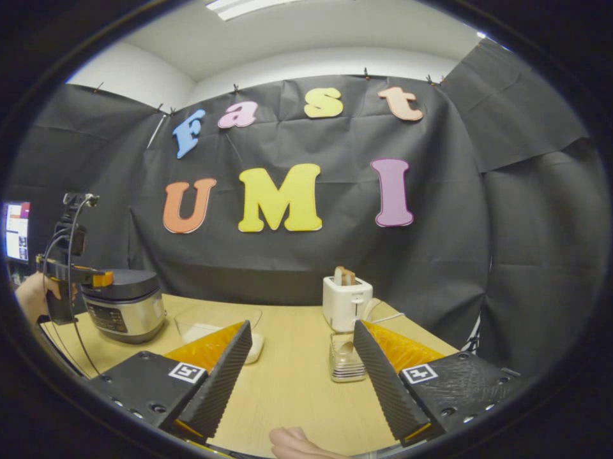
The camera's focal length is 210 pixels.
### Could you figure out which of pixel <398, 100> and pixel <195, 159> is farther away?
pixel <195, 159>

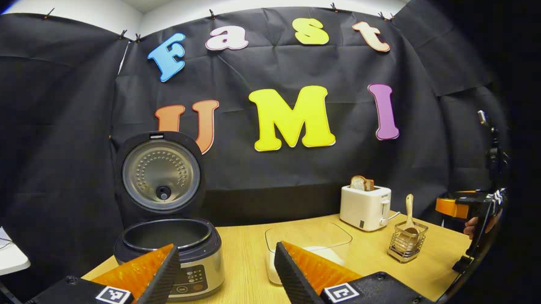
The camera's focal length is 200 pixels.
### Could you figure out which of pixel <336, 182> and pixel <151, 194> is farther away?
pixel <336, 182>

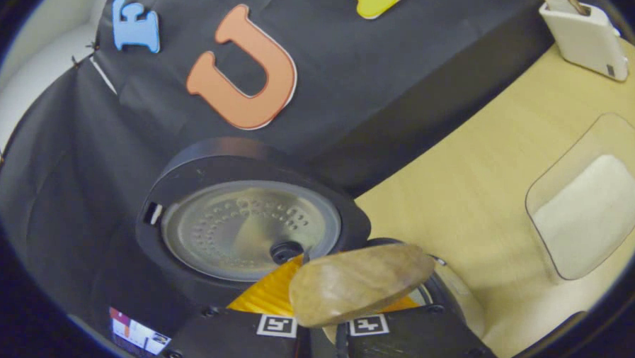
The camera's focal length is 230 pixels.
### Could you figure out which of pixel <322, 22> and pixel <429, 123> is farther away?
pixel <429, 123>

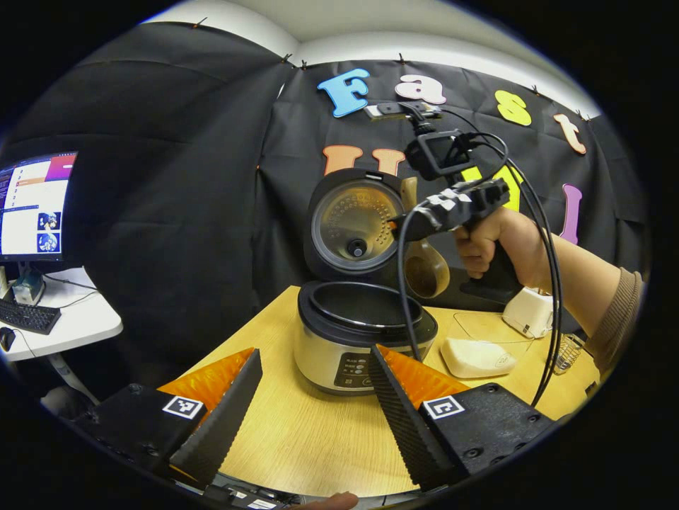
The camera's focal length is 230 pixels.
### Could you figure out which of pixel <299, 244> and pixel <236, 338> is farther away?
pixel <299, 244>

